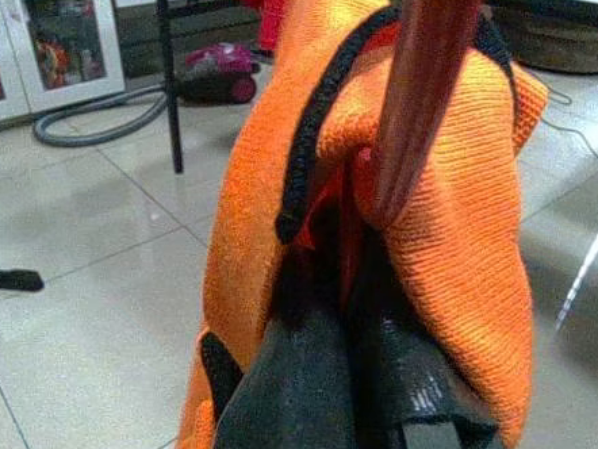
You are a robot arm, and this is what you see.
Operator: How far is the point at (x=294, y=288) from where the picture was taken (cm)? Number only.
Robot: 8
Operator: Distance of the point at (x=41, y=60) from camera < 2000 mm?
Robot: Yes
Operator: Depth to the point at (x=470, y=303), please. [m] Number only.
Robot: 0.07
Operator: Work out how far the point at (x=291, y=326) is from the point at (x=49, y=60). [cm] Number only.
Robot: 189
